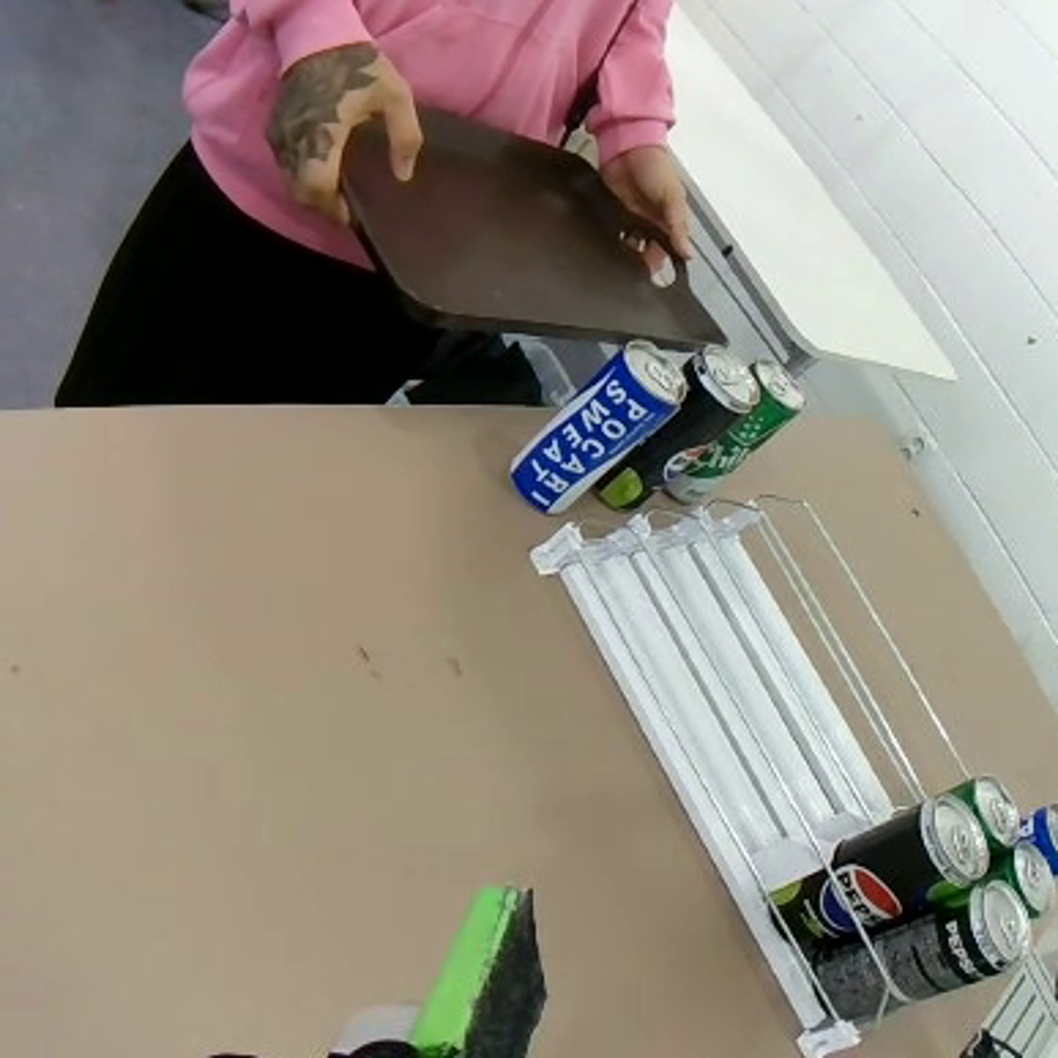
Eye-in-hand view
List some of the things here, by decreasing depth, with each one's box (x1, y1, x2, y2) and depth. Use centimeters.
white table: [667, 11, 957, 380], 138.0 cm
green soda can: [664, 361, 806, 503], 72.2 cm
black soda can: [596, 347, 760, 511], 66.6 cm
green soda can: [946, 776, 1022, 856], 60.1 cm
green soda can: [992, 842, 1055, 919], 59.2 cm
black soda can: [771, 796, 990, 943], 55.3 cm
black soda can: [815, 883, 1031, 1022], 52.7 cm

